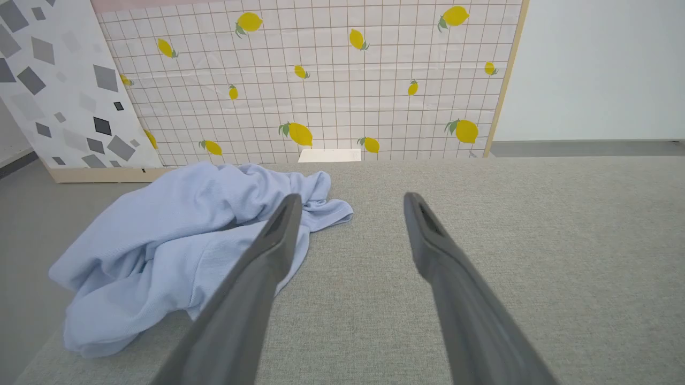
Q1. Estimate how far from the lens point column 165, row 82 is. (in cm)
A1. 80.9

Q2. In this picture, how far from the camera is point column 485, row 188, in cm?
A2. 34.8

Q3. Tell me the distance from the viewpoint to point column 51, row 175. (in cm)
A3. 102.5

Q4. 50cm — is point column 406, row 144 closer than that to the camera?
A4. No.

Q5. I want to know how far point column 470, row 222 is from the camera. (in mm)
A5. 289

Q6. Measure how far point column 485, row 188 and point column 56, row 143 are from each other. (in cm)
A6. 139.6

